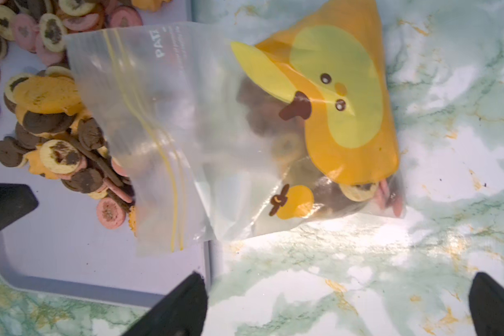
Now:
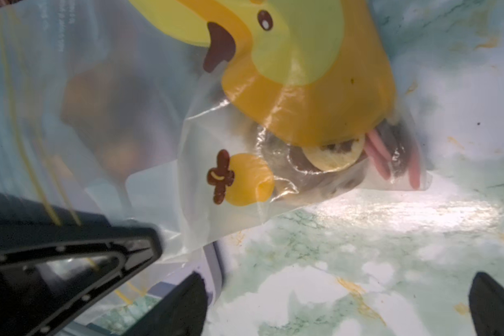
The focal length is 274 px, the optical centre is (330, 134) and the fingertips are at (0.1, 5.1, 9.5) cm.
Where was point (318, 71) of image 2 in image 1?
[364, 141]
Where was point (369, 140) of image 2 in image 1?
[380, 185]
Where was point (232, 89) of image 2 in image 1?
[313, 143]
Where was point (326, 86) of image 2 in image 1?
[368, 149]
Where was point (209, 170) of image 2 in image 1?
[273, 195]
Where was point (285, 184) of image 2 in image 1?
[323, 207]
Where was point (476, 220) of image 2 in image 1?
[431, 238]
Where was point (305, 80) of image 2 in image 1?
[356, 145]
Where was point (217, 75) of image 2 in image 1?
[293, 124]
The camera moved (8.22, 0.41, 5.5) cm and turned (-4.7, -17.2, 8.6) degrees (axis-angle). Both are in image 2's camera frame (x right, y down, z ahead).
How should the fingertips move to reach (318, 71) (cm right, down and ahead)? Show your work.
In image 1: (364, 141)
Lens distortion: small
Corrected for the turn = (364, 141) rotated by (4.7, 17.2, -8.6) degrees = (452, 106)
Parallax in x = 452 - 318 = 134 px
Pixels from centre = 452 - 330 = 122 px
Depth = (focal length · move right - pixels from centre · move ahead) / parallax = (274 · 8.22 - 122 · 5.5) / 134 = (2252.28 - 671) / 134 = 1581.28 / 134 = 11.8 cm
Right of the camera ≈ -0.5 cm
Down from the camera ≈ -2.5 cm
From the fingertips = (right, down, depth) - fingertips = (-0.5, -2.5, 11.8) - (0.1, 5.1, 9.5) = (-0.6, -7.6, 2.3) cm
Would the fingertips close on that exact spot? no
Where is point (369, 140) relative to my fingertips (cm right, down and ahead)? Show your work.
In image 1: (380, 185)
Lens distortion: small
Corrected for the turn = (380, 185) rotated by (4.7, 17.2, -8.6) degrees = (478, 151)
Parallax in x = 478 - 369 = 109 px
Pixels from centre = 478 - 330 = 148 px
Depth = (focal length · move right - pixels from centre · move ahead) / parallax = (274 · 8.22 - 148 · 5.5) / 109 = (2252.28 - 814) / 109 = 1438.28 / 109 = 13.2 cm
Right of the camera = (x - centre x) · depth / focal length = (369 - 330) · 13.2 / 274 = 1.9 cm
Down from the camera = (y - centre y) · depth / focal length = (140 - 134) · 13.2 / 274 = 0.3 cm
From the fingertips = (right, down, depth) - fingertips = (1.9, 0.3, 13.2) - (0.1, 5.1, 9.5) = (1.8, -4.8, 3.7) cm
Would the fingertips close on that exact spot? no
